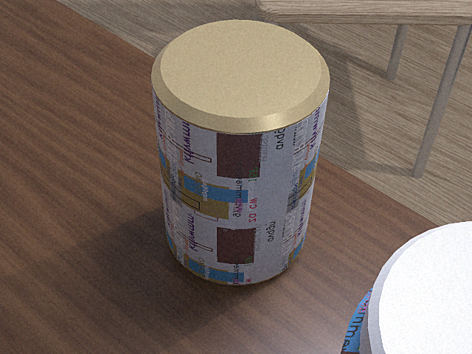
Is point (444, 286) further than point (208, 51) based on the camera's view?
No

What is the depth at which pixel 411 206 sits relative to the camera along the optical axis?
1475 mm

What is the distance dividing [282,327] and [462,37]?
1090mm

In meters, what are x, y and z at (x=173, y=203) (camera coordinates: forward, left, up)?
(0.290, 0.028, -0.012)

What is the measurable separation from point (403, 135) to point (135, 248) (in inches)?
55.31

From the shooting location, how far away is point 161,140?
0.269 meters

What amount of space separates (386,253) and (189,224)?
11.0 centimetres

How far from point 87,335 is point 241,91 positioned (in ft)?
0.452

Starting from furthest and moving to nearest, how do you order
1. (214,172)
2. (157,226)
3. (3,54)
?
1. (3,54)
2. (157,226)
3. (214,172)

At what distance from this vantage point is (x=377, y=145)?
5.296ft

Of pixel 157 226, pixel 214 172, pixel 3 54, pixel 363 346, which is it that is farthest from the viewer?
pixel 3 54

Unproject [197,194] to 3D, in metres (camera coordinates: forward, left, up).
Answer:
(0.271, 0.016, -0.007)

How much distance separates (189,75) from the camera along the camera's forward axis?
25.5cm

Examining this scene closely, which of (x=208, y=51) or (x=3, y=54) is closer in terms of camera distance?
(x=208, y=51)

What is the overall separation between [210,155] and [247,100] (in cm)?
2.6

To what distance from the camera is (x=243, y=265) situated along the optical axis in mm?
300

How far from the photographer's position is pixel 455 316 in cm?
13.3

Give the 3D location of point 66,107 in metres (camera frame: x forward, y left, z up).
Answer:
(0.408, 0.109, 0.045)

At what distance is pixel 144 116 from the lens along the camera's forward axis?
0.403 m

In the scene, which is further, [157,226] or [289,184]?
[157,226]

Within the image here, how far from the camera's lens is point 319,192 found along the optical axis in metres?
0.362

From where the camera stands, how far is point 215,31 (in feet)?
0.909

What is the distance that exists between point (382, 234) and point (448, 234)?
0.645 feet
